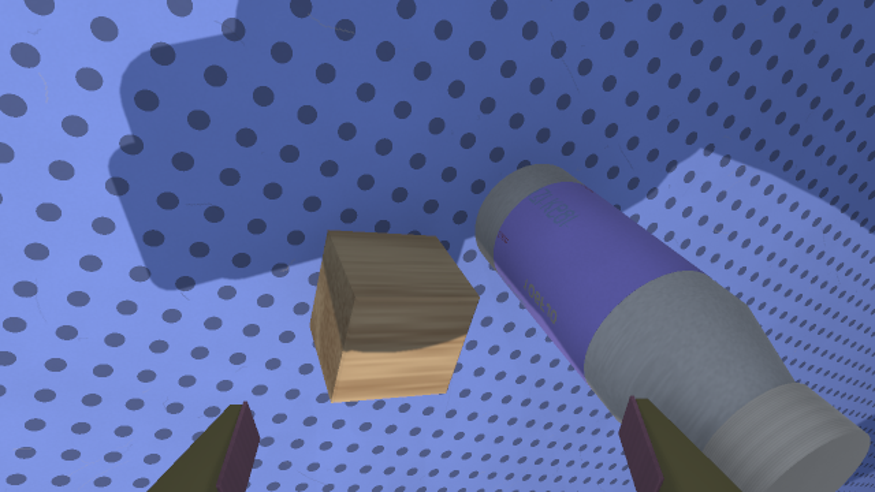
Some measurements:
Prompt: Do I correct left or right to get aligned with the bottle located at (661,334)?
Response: Right

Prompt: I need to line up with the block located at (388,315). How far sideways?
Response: Left: 1.3 centimeters

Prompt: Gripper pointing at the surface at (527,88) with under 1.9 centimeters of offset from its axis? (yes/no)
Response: No

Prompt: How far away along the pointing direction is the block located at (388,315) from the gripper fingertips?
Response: ~3.3 centimeters

